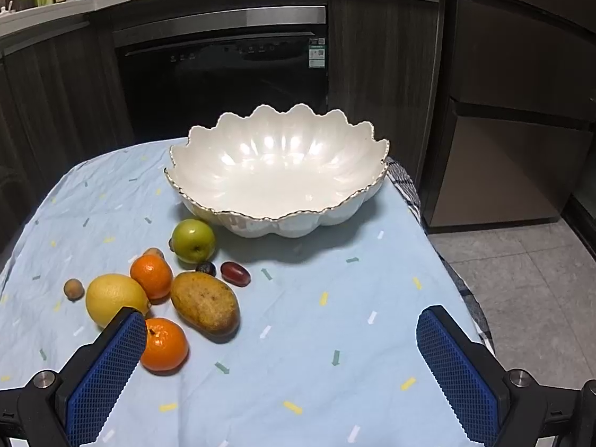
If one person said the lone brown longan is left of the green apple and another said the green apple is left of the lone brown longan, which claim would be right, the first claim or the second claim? The first claim
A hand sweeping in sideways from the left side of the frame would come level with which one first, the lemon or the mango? The lemon
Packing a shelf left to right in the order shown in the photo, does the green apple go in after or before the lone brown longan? After
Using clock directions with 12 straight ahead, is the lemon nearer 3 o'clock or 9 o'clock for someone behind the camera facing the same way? 9 o'clock
